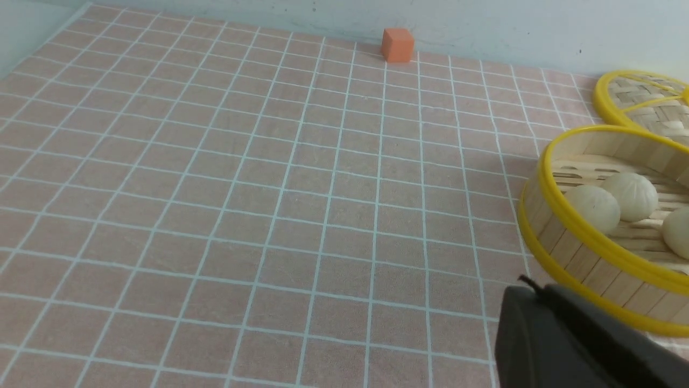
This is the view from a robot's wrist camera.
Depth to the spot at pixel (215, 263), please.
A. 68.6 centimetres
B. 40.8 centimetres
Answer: B.
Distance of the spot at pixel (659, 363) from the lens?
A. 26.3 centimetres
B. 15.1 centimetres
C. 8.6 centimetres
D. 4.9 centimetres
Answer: C.
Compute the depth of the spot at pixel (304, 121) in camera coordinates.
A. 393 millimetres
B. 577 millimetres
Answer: B.
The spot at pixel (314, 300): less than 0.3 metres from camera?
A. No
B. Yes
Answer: A.
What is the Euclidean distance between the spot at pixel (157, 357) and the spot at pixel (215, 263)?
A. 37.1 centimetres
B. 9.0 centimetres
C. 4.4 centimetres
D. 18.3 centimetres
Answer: B.
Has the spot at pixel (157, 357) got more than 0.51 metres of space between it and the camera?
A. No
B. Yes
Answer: A.
